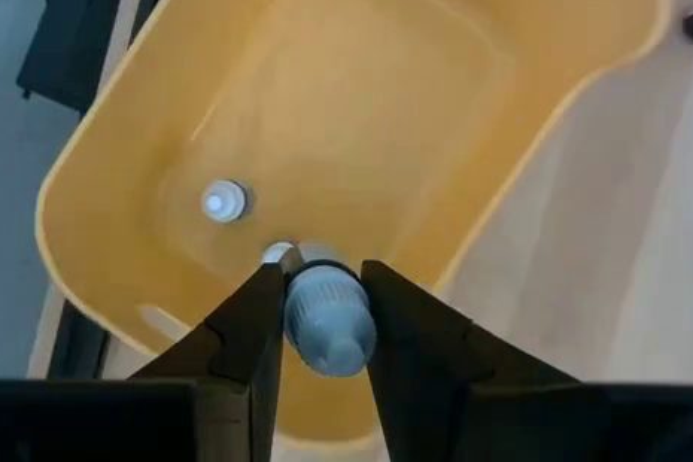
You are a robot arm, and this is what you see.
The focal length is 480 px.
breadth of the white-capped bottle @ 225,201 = 1.9 centimetres
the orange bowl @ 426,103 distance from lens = 23.4 centimetres
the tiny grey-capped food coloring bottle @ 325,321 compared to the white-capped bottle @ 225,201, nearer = The tiny grey-capped food coloring bottle
